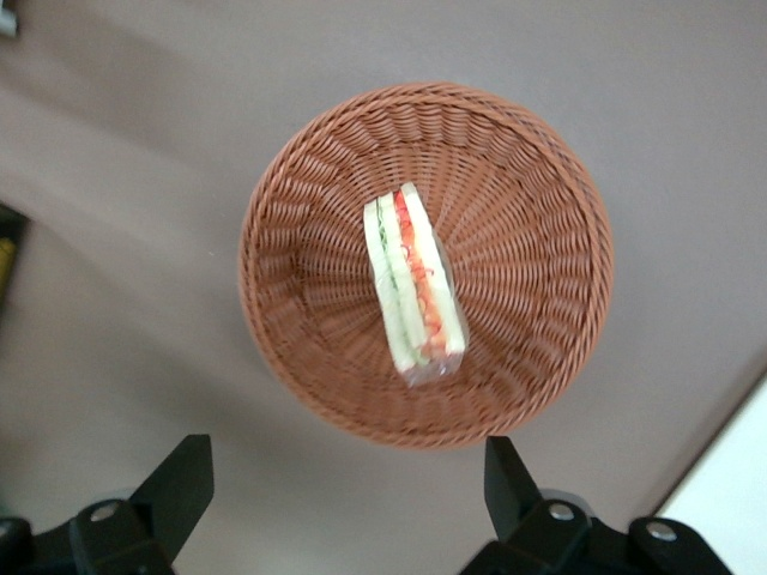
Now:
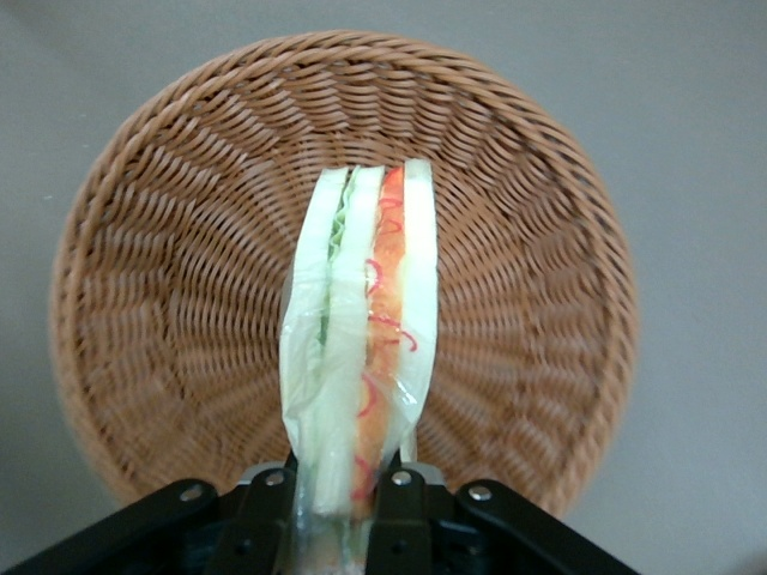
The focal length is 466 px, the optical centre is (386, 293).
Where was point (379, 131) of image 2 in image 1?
[400, 141]
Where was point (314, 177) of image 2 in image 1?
[368, 187]
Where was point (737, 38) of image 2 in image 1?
out of view
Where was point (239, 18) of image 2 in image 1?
[287, 98]
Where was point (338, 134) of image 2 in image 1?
[374, 152]
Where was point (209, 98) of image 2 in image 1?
[294, 164]
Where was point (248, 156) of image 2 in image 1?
[323, 186]
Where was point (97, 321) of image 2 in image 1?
[271, 317]
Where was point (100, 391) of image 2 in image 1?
[286, 356]
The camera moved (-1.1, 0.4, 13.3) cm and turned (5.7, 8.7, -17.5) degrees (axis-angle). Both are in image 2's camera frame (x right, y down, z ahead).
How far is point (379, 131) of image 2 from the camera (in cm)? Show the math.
Same point in image 1: (400, 141)
Lens distortion: small
With the camera's turn undone = (400, 141) rotated by (-5.7, -8.7, 17.5) degrees = (368, 191)
Parallax in y = 191 - 131 = 60 px
Pixels from centre = 191 - 293 = -102 px
Depth = (focal length * move down - pixels from centre * move ahead) / parallax = (466 * 0.4 - (-102) * 13.3) / 60 = (186.4 - (-1356.6)) / 60 = 1543 / 60 = 25.7 cm
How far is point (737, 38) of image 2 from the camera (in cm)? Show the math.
Same point in image 1: out of view, so can't triangulate
Depth ≈ 27.5 cm
